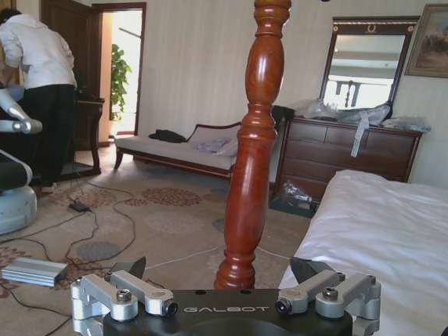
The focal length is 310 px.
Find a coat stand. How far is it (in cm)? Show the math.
Location: (253, 157)
Edge pixels: (238, 142), (272, 147)
Size in the image = sqrt((272 - 238)**2 + (147 - 142)**2) = 34 px
True size ~ 7.6 cm
Distance from the camera = focal length * true size / size in the image = 310 * 7.6 / 34 = 69.3 cm
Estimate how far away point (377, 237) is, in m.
0.691
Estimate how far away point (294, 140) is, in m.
3.102
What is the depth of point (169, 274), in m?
1.630
